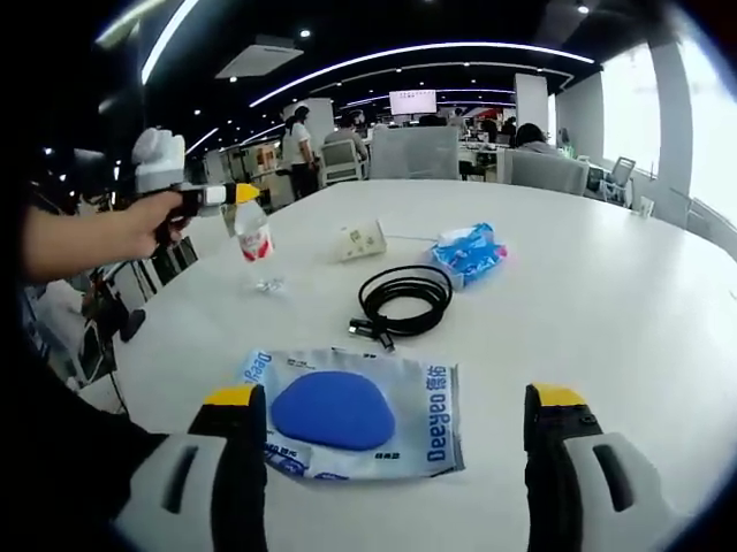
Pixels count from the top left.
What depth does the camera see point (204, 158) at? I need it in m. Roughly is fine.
3.84 meters
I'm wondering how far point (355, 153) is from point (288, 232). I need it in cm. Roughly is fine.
274 centimeters
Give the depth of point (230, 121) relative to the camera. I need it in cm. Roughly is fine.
410 centimeters
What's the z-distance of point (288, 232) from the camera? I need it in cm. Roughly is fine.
62 centimeters
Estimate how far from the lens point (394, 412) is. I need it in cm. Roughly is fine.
19 centimeters
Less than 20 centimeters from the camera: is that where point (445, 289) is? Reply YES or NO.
NO
